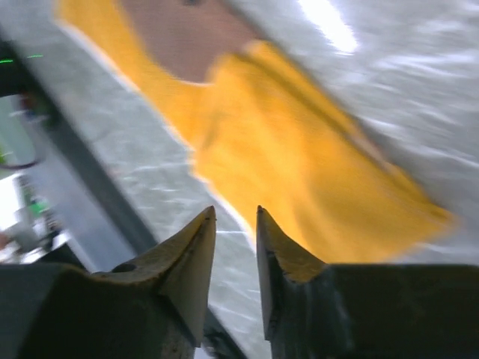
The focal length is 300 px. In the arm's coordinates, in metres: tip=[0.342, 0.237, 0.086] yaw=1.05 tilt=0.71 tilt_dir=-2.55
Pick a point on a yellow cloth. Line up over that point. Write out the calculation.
Yellow cloth: pixel (275, 146)
Going straight down, the gripper lands at: (296, 164)
Gap right in the image ≈ -0.016 m
Gap up in the image ≈ 0.008 m
Image right, in the arm's axes = (cos(yaw), sin(yaw)) = (cos(1.05), sin(1.05)) = (0.498, 0.867)
Image up, in the arm's axes = (-sin(yaw), cos(yaw)) = (-0.867, 0.498)
Move = gap right × image right + gap up × image up = -0.016 × (0.498, 0.867) + 0.008 × (-0.867, 0.498) = (-0.015, -0.010) m
Target = tip + move = (0.342, 0.237) + (-0.015, -0.010) = (0.327, 0.227) m
Length of the move = √((-0.015)² + (-0.010)²) = 0.018 m
Lined up already (within 0.02 m)? 0.018 < 0.02, so yes
